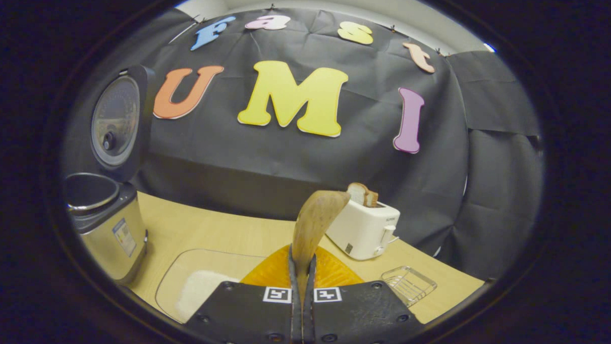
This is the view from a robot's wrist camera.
Input: If I'm looking through this camera, how far away is the white toaster @ column 364, row 229? (Unit: cm) Leave out the unit.
Output: 34.9
Input: Compute the norm of the vector from the wooden spoon @ column 317, row 216 to the white toaster @ column 364, row 229. (Unit: cm) Leave out the unit.
Output: 29.8
Input: Work out whether the wooden spoon @ column 317, row 216 or the point at column 177, row 167 is the more distant one.
Output: point at column 177, row 167
Input: Is the point at column 291, row 241 more in the foreground than the point at column 289, row 286? Return a boolean.
Output: False
Input: Distance, the point at column 289, row 286 to the point at column 291, row 241? (Unit: cm) Leave out the unit.
Output: 38.4
Input: depth of the point at column 211, row 229
(Unit: cm) Leave out the unit.
Output: 38.3
Input: From the point at column 299, row 271, how far is the point at column 211, row 229? (Unit: cm) Leave out the unit.
Output: 39.9
